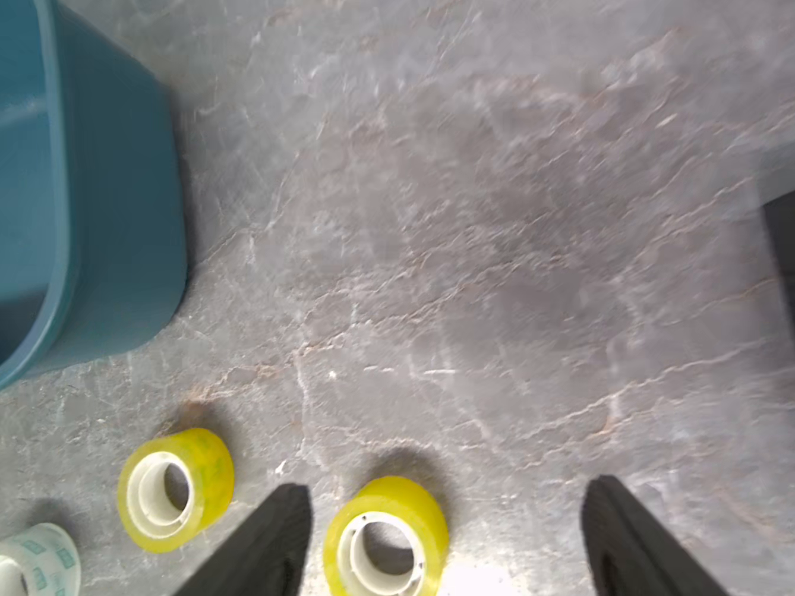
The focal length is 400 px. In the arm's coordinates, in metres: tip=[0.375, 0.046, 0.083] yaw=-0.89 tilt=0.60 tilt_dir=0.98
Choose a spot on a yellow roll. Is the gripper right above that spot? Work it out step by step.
Yellow roll: at (160, 526)
Going straight down, the gripper lands at: (484, 437)
Offset right in the picture ~ -0.144 m
Offset up in the picture ~ -0.041 m
Picture right, in the arm's axes = (cos(yaw), sin(yaw)) = (cos(-0.89), sin(-0.89)) = (0.629, -0.777)
Picture up, in the arm's axes = (-sin(yaw), cos(yaw)) = (0.777, 0.629)
Move = offset right * picture right + offset up * picture up = -0.144 * (0.629, -0.777) + (-0.041) * (0.777, 0.629) = (-0.122, 0.086) m
New position = tip + move = (0.375, 0.046) + (-0.122, 0.086) = (0.253, 0.132) m
Length of the move = sqrt((-0.122)**2 + 0.086**2) = 0.149 m
Lined up (within 0.02 m)? 0.149 >= 0.02, so no
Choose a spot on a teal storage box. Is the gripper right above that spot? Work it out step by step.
Teal storage box: at (37, 236)
Going straight down, the gripper lands at: (484, 437)
Offset right in the picture ~ -0.249 m
Offset up in the picture ~ 0.088 m
Picture right, in the arm's axes = (cos(yaw), sin(yaw)) = (cos(-0.89), sin(-0.89)) = (0.629, -0.777)
Picture up, in the arm's axes = (-sin(yaw), cos(yaw)) = (0.777, 0.629)
Move = offset right * picture right + offset up * picture up = -0.249 * (0.629, -0.777) + 0.088 * (0.777, 0.629) = (-0.088, 0.249) m
New position = tip + move = (0.375, 0.046) + (-0.088, 0.249) = (0.287, 0.295) m
Length of the move = sqrt((-0.088)**2 + 0.249**2) = 0.264 m
Lined up (within 0.02 m)? 0.264 >= 0.02, so no
